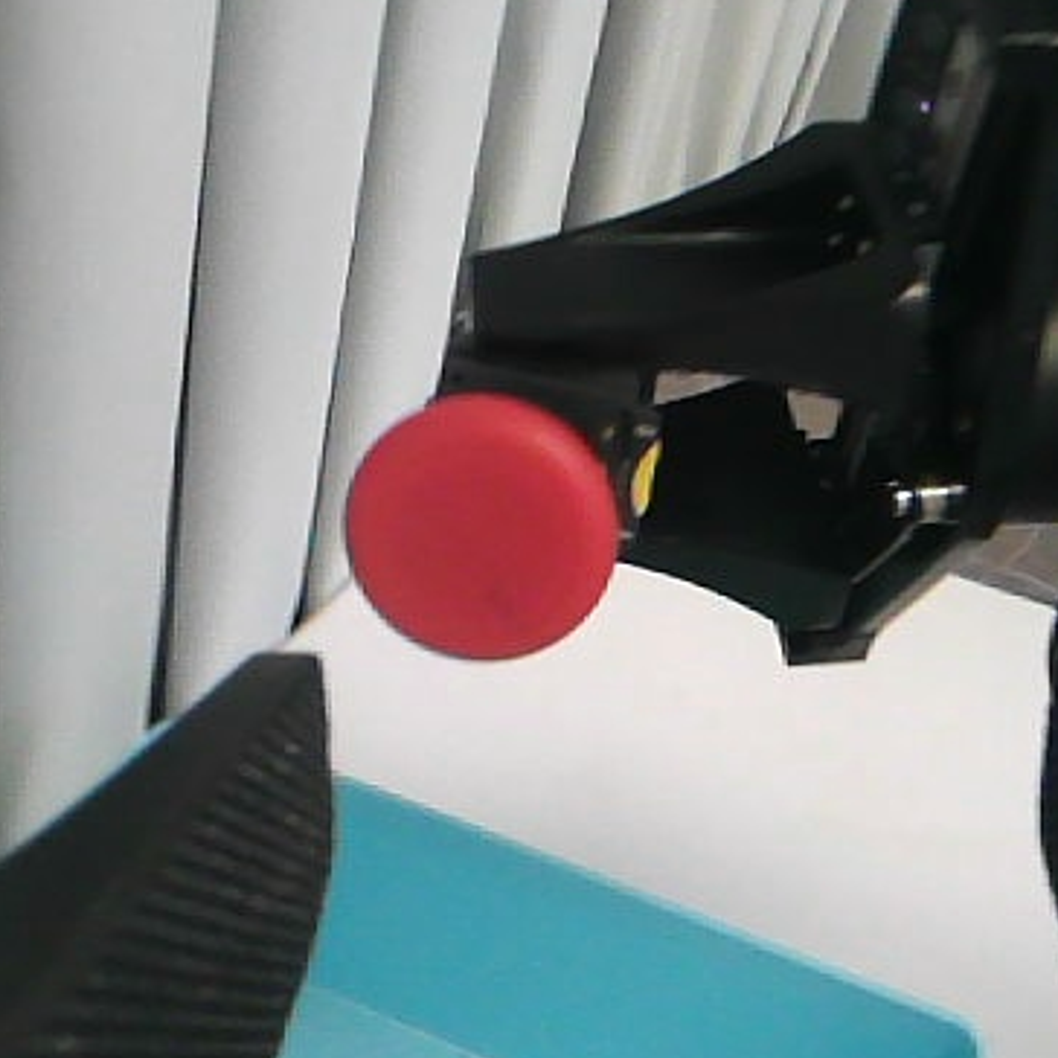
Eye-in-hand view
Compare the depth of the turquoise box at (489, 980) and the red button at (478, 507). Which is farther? The turquoise box.
